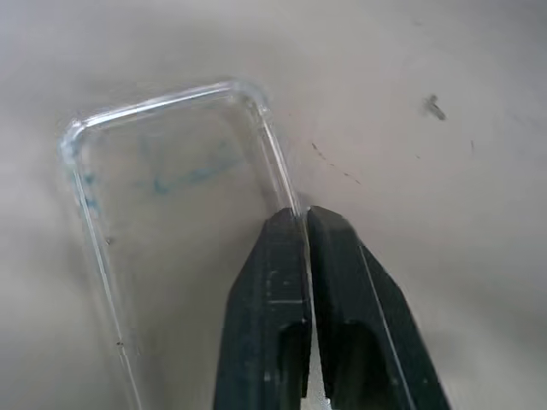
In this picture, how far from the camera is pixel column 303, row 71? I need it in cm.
11.0
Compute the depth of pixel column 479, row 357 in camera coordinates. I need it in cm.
9.4
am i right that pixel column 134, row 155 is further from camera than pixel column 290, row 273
Yes
